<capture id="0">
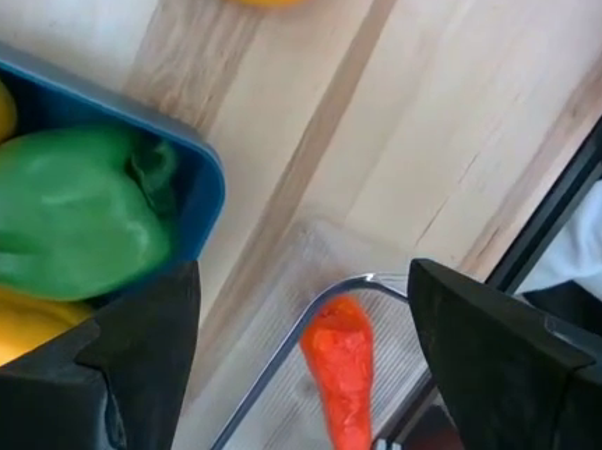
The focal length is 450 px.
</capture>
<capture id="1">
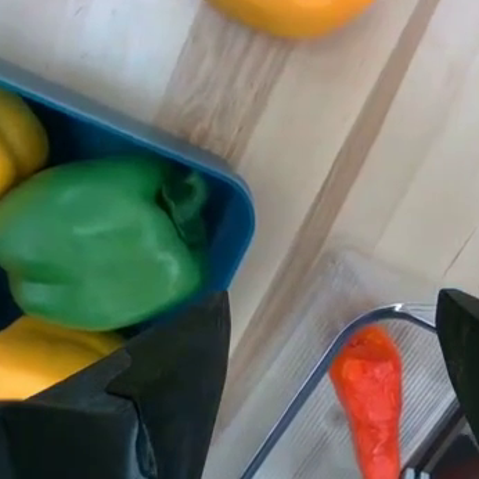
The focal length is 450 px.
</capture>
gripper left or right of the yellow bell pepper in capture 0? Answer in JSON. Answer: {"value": "right"}
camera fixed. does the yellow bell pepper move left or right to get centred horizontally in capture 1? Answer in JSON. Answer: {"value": "right"}
